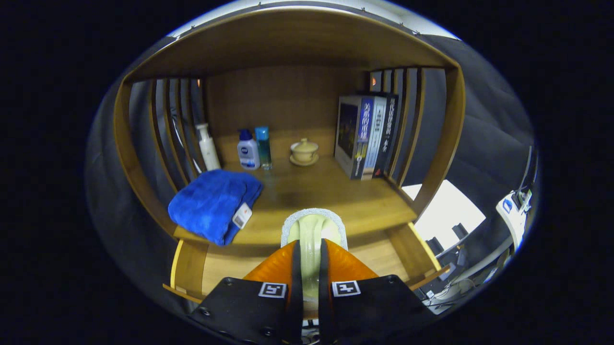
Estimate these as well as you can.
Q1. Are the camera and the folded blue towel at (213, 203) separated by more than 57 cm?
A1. No

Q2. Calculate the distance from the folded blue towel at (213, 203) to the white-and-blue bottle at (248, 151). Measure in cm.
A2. 24.0 cm

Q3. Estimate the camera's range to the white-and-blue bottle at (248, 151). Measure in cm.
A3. 43.0 cm

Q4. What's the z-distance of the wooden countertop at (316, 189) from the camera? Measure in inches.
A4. 15.4 in

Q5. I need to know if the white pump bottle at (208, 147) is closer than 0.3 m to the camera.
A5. No

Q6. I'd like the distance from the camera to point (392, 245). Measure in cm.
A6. 34.5 cm

